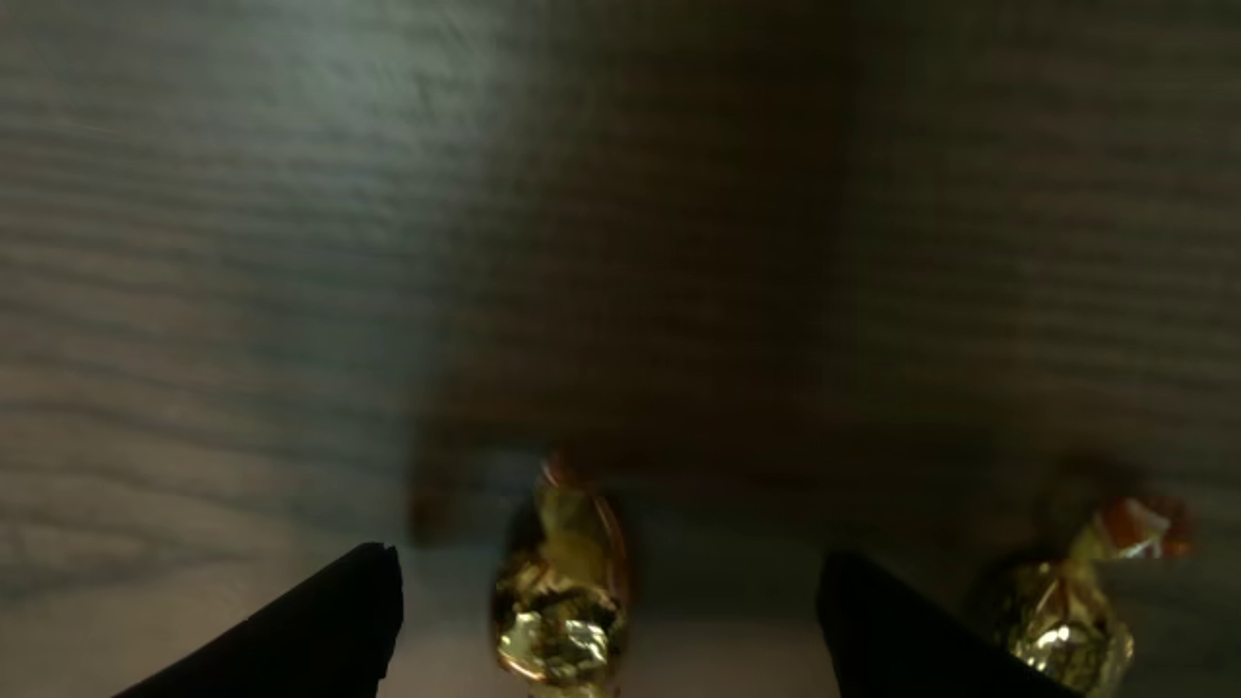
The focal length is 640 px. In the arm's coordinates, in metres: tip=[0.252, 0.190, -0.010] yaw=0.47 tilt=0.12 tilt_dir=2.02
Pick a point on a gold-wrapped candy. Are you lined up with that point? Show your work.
Gold-wrapped candy: pixel (563, 580)
Going straight down, the gripper lands at: (619, 550)
Offset right in the image ≈ -0.008 m
Offset up in the image ≈ 0.000 m
Image right, in the arm's axes = (cos(yaw), sin(yaw)) = (cos(0.47), sin(0.47)) = (0.892, 0.453)
Image up, in the arm's axes = (-sin(yaw), cos(yaw)) = (-0.453, 0.892)
Move = offset right × image right + offset up × image up = -0.008 × (0.892, 0.453) + 0.000 × (-0.453, 0.892) = (-0.007, -0.004) m
New position = tip + move = (0.252, 0.190) + (-0.007, -0.004) = (0.245, 0.186) m
Distance to move = √((-0.007)² + (-0.004)²) = 0.008 m
Lined up (within 0.02 m)? 0.008 < 0.02, so yes
